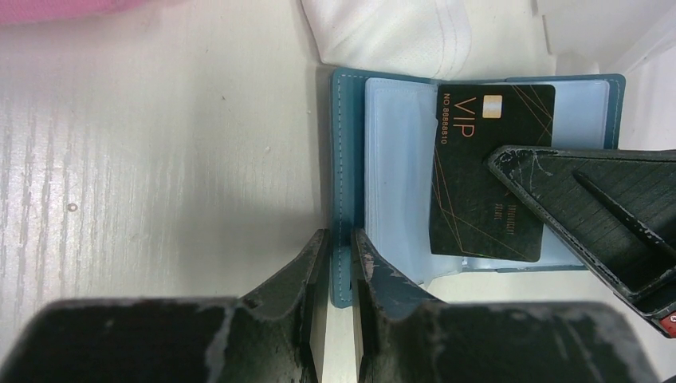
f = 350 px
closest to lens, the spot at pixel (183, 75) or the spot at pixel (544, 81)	the spot at pixel (183, 75)
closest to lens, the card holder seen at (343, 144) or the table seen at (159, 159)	the table
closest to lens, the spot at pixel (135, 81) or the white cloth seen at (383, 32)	the spot at pixel (135, 81)
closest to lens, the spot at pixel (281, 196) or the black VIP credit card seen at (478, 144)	the spot at pixel (281, 196)
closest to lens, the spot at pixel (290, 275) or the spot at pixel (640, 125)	the spot at pixel (290, 275)
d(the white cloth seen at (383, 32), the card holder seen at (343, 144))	5.1 centimetres
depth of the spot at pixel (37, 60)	10.0 centimetres
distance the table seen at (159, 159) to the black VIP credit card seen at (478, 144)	13.5 centimetres
